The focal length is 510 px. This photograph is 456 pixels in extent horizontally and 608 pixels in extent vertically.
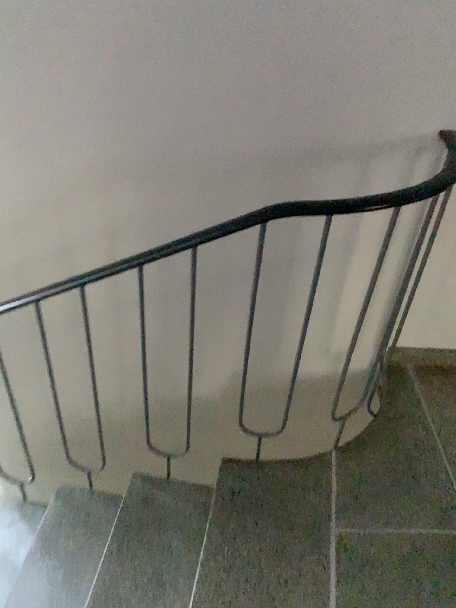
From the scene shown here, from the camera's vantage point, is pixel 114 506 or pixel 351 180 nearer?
pixel 351 180

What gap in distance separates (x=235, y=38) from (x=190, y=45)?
4.7 inches

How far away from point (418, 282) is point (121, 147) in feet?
3.57

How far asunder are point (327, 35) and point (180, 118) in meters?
0.45

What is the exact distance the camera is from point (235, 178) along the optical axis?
155 centimetres

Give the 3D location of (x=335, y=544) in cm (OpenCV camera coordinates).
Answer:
(31, 70, 144)

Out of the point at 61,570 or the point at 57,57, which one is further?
the point at 61,570

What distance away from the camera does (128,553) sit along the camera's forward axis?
157 cm

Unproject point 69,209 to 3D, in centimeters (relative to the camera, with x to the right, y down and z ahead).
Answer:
(-50, -28, 162)

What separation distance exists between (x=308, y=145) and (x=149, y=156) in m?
0.47

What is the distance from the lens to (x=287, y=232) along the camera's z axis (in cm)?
169

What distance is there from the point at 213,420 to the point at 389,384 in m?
0.77

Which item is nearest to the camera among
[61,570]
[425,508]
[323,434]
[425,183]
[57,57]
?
[425,183]

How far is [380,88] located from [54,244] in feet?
3.66

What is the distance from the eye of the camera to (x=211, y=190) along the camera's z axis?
1577 mm

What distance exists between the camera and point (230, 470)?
5.30 ft

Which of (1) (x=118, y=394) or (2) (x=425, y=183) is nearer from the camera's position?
(2) (x=425, y=183)

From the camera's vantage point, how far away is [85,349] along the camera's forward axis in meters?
1.75

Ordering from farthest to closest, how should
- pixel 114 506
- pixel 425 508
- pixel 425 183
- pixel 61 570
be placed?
pixel 114 506 → pixel 61 570 → pixel 425 508 → pixel 425 183

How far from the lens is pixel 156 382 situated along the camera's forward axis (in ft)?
6.90

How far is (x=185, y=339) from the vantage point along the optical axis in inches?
77.0

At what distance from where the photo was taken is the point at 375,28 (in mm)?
1303

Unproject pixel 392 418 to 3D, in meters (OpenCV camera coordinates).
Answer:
(0.59, 0.43, 1.82)
